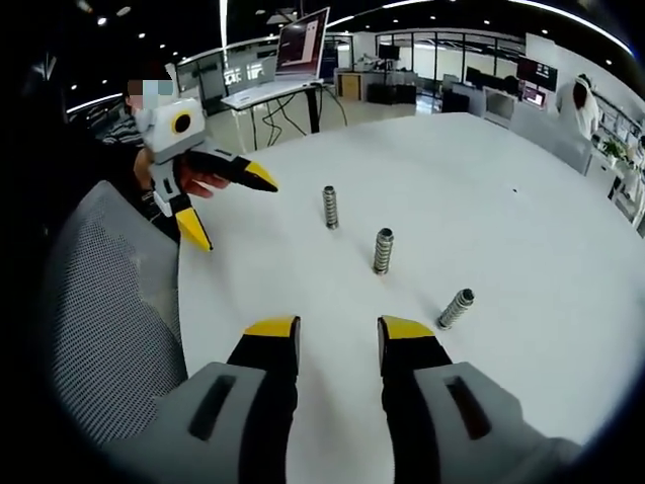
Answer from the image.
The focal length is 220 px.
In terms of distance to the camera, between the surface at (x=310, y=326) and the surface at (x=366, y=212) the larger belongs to the surface at (x=366, y=212).
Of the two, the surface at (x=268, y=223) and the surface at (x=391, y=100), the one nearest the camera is the surface at (x=268, y=223).
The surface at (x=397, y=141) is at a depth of fifty-two centimetres.
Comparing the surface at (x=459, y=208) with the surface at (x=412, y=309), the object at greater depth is the surface at (x=459, y=208).
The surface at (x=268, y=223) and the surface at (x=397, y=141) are forty-three centimetres apart.
